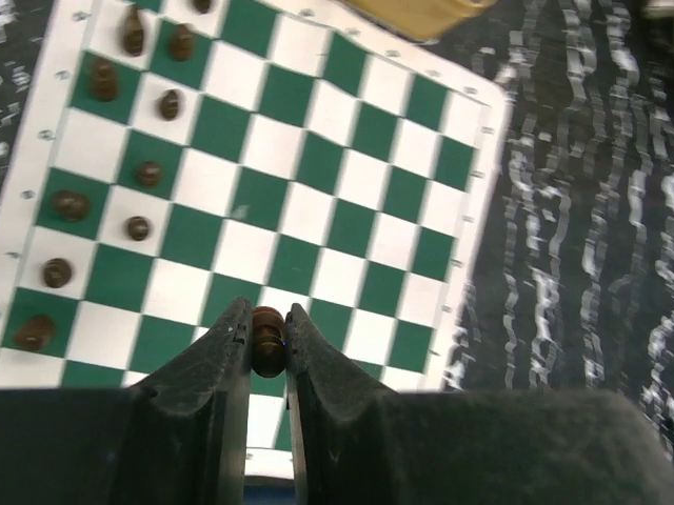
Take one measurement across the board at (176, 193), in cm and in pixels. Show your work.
Actual size ~ 35.0 cm
Edge pixels: (2, 193), (489, 195)
Size in pixels = sqrt((489 - 2)**2 + (195 - 193)**2) = 487 px
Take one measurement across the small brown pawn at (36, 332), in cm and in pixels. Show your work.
Actual size ~ 2.3 cm
Edge pixels: (22, 347), (51, 318)
Size in pixels = sqrt((51 - 22)**2 + (347 - 318)**2) = 41 px
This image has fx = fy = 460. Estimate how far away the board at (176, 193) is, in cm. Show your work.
Depth = focal length * actual size / size in pixels = 460 * 35.0 / 487 = 33.1 cm
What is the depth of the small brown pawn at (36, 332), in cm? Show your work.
Depth = focal length * actual size / size in pixels = 460 * 2.3 / 41 = 25.8 cm
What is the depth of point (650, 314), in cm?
44.1
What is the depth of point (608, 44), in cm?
40.9
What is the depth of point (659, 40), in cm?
42.8
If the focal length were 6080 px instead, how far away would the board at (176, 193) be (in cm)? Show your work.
Depth = focal length * actual size / size in pixels = 6080 * 35.0 / 487 = 437.0 cm
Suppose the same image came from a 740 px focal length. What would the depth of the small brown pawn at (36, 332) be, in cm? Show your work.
Depth = focal length * actual size / size in pixels = 740 * 2.3 / 41 = 41.5 cm
